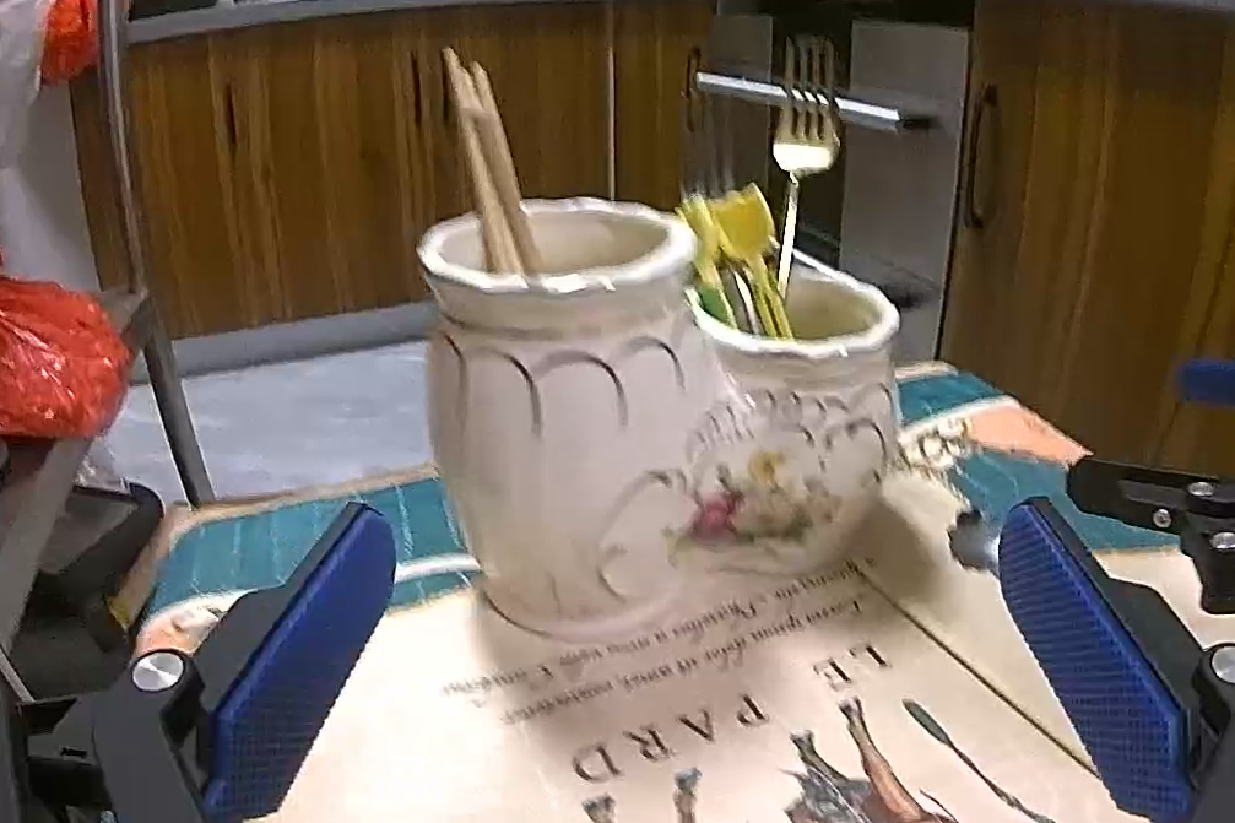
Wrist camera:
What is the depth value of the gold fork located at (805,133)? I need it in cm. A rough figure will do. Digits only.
33
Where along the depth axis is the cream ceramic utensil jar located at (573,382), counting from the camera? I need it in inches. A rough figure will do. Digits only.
8
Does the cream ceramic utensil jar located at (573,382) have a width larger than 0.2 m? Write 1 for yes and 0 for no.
0
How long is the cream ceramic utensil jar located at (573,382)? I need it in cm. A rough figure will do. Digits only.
15
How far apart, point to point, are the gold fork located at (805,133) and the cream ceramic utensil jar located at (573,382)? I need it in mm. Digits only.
183
